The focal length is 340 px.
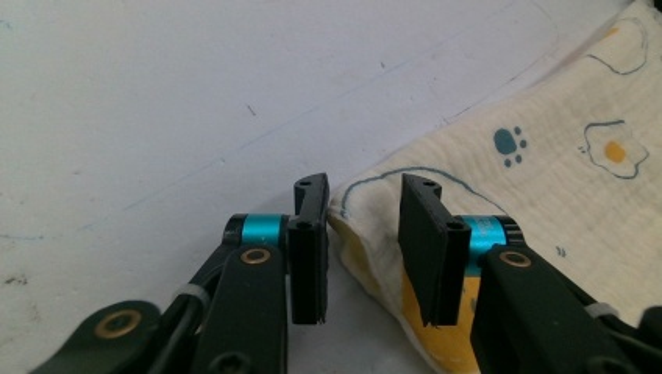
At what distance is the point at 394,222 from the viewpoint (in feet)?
0.33

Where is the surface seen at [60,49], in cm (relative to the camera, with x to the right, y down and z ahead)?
(-10.1, -5.2, 12.6)

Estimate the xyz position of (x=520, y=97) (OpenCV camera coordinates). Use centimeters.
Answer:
(8.9, -4.2, 15.9)

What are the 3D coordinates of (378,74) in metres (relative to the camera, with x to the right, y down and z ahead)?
(0.021, -0.051, 0.152)

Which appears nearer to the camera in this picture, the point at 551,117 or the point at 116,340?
the point at 116,340

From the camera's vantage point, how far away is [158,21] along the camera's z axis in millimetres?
142

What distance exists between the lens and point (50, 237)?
0.314 ft

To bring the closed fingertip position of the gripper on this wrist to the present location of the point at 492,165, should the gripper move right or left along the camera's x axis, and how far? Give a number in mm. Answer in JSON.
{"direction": "right", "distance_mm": 53}

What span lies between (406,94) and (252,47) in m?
0.07

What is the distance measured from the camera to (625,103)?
174 millimetres

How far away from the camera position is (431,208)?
8.1 centimetres

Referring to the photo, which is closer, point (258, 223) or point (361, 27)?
point (258, 223)

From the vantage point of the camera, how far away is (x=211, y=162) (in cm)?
11.6

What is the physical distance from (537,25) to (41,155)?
0.25 m

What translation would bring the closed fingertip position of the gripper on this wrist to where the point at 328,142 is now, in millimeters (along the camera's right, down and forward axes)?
(-11, -24, 16)

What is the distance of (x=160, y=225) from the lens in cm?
10.3

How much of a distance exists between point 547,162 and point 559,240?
0.04 m

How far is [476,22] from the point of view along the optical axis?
187 mm

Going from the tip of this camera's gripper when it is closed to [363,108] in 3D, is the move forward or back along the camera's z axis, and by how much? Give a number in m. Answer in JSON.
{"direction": "forward", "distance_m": 0.028}

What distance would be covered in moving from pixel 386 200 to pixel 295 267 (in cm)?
4.2

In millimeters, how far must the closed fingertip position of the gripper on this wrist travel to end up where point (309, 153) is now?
29

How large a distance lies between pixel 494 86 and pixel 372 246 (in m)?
0.12

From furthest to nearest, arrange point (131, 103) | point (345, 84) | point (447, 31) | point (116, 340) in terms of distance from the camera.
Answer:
point (447, 31) → point (345, 84) → point (131, 103) → point (116, 340)

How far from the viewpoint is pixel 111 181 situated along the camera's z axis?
0.11 metres

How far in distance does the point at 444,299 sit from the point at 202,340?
0.165ft

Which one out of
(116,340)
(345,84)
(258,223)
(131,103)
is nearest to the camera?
(116,340)

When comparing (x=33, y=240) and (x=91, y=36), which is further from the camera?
(x=91, y=36)
